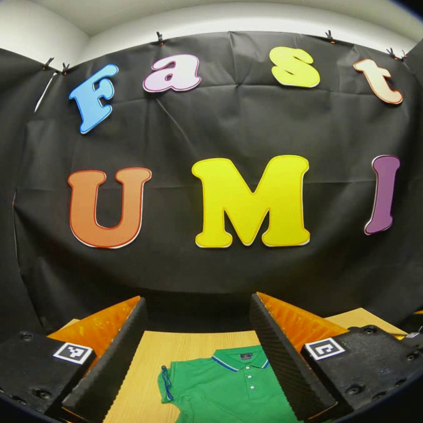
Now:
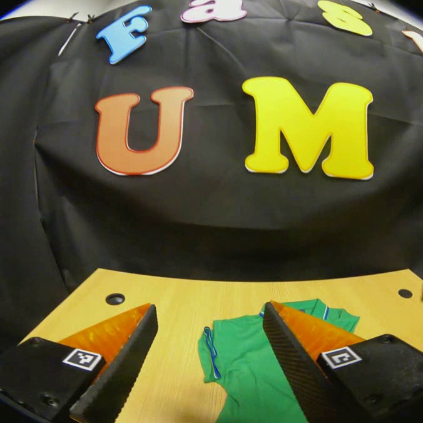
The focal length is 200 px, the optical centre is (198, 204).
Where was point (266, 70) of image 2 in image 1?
[212, 150]
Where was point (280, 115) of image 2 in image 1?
[224, 196]
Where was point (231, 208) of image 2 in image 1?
[183, 276]
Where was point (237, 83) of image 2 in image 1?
[188, 165]
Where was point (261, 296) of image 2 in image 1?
[215, 344]
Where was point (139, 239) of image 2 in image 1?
[108, 299]
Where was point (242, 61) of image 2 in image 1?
[192, 140]
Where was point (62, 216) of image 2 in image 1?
[41, 274]
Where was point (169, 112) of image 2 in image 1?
[131, 193]
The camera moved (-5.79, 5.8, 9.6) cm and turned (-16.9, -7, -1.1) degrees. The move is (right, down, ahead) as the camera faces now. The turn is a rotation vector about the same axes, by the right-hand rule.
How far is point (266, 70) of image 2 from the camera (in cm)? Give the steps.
In image 1: (212, 150)
Lens distortion: too large to triangulate
Depth ≈ 39.7 cm
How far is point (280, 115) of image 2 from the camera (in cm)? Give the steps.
In image 1: (224, 196)
Lens distortion: too large to triangulate
Depth ≈ 42.6 cm
